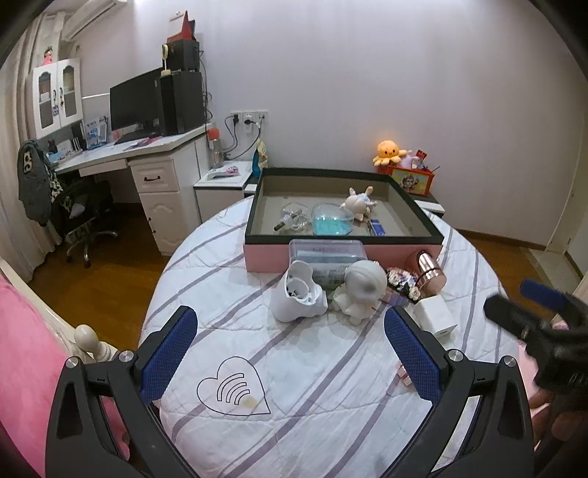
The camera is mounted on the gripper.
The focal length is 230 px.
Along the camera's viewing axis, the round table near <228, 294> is 26.3 cm out.
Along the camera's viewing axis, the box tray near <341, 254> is 24.8 cm out.
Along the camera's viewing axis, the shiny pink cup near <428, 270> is 25.2 cm out.
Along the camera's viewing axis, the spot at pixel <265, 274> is 29.3 cm out.
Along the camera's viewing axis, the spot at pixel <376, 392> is 16.8 cm out.
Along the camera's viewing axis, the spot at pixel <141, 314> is 97.6 cm out.
